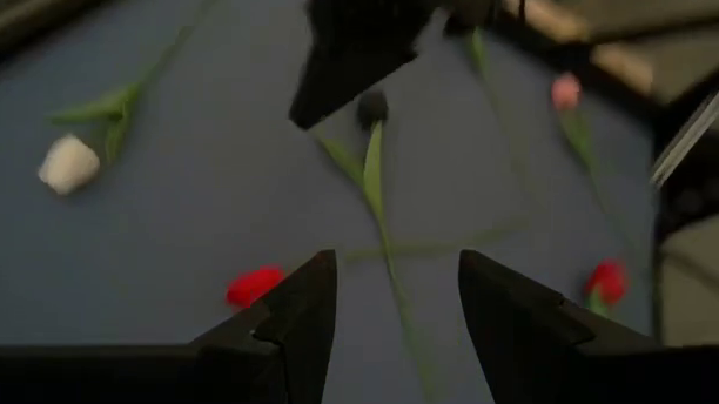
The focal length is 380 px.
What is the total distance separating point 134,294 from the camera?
0.300 metres

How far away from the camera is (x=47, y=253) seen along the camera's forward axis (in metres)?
0.297

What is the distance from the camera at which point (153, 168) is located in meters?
0.351

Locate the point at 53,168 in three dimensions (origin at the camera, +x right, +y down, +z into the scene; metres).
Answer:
(-0.247, -0.027, 0.308)

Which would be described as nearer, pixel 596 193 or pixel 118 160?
pixel 118 160

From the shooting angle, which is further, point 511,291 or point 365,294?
point 365,294

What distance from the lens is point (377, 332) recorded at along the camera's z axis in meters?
0.339

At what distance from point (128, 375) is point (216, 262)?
31.2cm

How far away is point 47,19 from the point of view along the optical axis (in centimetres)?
38.2

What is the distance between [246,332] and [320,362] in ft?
0.094

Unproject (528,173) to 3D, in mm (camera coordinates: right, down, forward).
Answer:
(216, -37, 483)

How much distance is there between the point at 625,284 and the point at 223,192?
466mm

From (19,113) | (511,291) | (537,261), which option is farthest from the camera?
(537,261)

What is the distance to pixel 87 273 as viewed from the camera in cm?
29.8

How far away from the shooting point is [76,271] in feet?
0.973

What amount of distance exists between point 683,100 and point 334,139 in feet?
1.803

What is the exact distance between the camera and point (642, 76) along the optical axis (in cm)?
66.1

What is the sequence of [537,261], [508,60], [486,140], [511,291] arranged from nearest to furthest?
[511,291], [537,261], [486,140], [508,60]

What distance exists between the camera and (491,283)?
8.2 cm

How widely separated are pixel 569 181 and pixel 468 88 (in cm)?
18.4

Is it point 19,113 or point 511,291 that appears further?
point 19,113

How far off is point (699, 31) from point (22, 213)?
0.773 meters

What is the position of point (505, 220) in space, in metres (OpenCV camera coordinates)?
(0.170, 0.021, 0.438)
